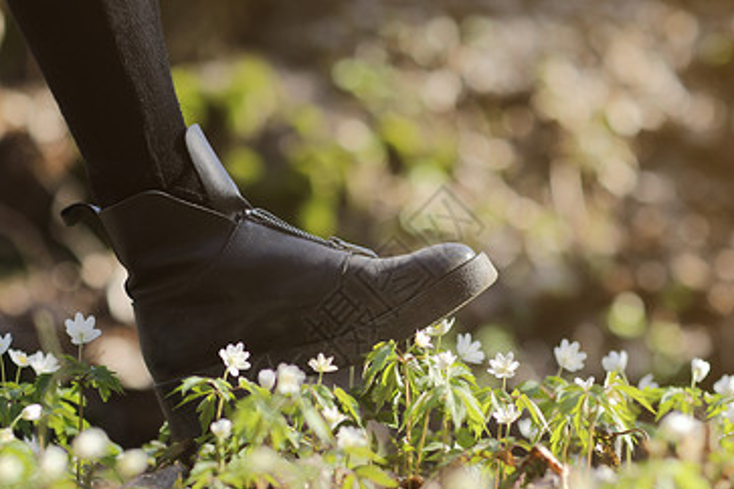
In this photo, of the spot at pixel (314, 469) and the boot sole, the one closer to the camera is the spot at pixel (314, 469).
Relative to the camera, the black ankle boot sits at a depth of one hundred three centimetres.
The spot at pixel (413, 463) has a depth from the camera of ninety-six centimetres.
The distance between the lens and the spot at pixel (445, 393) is ninety-one centimetres.
